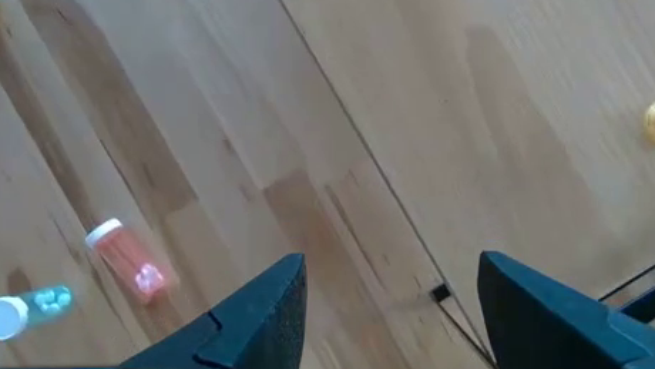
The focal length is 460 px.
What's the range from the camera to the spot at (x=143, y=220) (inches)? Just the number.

14.5

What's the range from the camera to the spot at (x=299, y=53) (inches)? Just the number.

14.7

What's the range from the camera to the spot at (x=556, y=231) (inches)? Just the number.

8.4

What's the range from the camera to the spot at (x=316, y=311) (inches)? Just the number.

14.2

